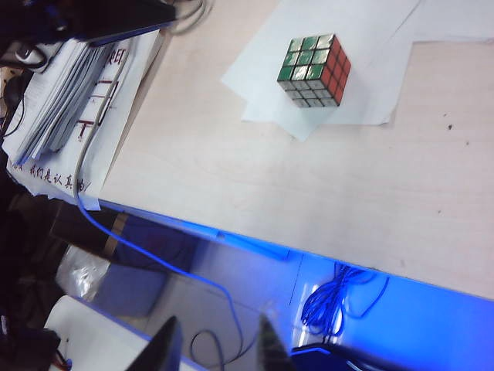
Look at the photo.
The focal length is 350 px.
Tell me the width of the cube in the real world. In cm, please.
8.5 cm

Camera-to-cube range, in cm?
38.1 cm

